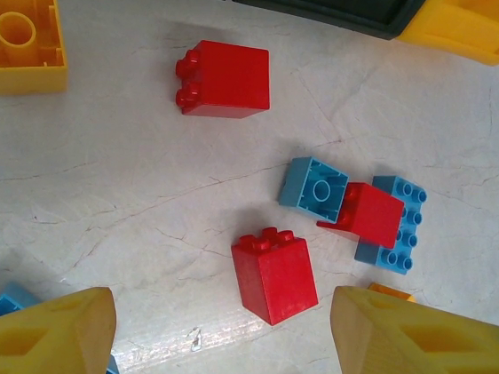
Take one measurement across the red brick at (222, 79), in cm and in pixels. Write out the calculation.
True size ≈ 5.0 cm
Edges: (178, 79), (269, 79)
Size in pixels = 269 − 178 = 91 px
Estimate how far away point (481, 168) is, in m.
0.312
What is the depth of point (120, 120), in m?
0.182
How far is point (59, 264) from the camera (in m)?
0.169
